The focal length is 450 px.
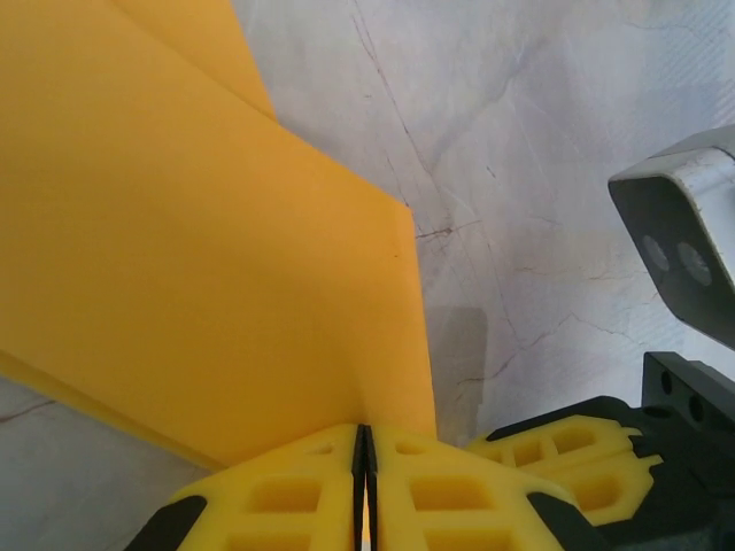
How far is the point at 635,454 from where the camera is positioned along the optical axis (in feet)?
0.327

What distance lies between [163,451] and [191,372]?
0.015 metres

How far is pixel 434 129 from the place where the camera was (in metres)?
0.108

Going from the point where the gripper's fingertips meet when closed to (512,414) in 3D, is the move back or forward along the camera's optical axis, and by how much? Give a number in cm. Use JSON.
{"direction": "forward", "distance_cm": 5.9}

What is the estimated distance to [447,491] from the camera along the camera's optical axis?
0.070 m

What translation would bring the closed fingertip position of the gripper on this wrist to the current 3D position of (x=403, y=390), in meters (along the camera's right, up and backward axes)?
(0.009, 0.008, -0.013)

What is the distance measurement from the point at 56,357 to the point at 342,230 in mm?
52

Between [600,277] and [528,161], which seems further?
[600,277]

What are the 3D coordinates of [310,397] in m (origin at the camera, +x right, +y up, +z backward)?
(-0.010, -0.024, -0.088)

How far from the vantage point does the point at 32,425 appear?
63 millimetres

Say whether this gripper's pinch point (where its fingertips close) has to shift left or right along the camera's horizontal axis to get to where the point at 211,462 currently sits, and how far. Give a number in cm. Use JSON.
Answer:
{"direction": "left", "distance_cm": 2.8}

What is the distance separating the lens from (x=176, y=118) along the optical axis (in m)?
0.068

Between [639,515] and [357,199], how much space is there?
0.264 feet

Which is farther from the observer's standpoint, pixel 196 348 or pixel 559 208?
pixel 559 208

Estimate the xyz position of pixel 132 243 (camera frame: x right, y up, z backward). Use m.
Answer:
(-0.034, 0.005, -0.066)

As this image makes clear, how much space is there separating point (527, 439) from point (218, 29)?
118 millimetres

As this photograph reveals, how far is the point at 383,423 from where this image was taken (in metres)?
0.101

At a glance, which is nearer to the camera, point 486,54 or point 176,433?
point 176,433

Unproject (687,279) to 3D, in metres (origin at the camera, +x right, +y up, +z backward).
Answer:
(0.073, -0.001, -0.100)

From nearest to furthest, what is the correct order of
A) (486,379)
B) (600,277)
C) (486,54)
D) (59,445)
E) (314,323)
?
(59,445) < (314,323) < (486,54) < (486,379) < (600,277)

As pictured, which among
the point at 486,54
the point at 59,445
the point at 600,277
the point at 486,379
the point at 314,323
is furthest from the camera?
the point at 600,277

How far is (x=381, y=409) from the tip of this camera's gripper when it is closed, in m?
0.010

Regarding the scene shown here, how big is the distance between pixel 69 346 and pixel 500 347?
0.116 metres

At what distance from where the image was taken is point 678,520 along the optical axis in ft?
0.260

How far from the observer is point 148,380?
0.070 meters

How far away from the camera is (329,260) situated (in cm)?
8.8
